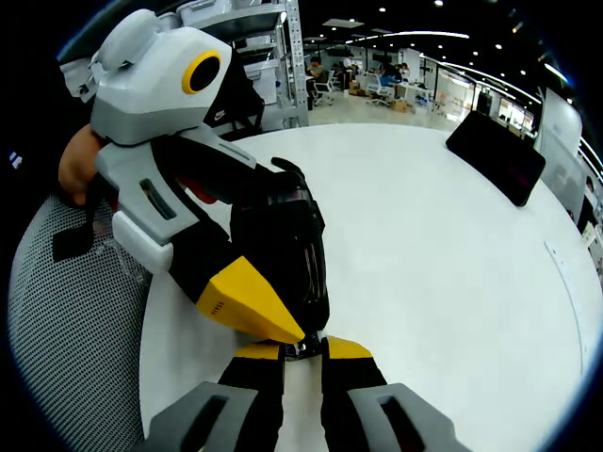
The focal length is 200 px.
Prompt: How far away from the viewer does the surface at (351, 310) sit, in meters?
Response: Its depth is about 0.137 m.

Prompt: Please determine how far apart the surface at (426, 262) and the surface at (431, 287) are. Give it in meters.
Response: They're about 0.026 m apart.

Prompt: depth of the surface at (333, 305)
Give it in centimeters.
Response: 14.1 cm.

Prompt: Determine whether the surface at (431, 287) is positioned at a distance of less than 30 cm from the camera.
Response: Yes

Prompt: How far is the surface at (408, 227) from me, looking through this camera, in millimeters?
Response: I'd say 183 mm.

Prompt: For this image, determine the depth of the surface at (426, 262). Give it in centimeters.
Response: It's about 15.6 cm away.

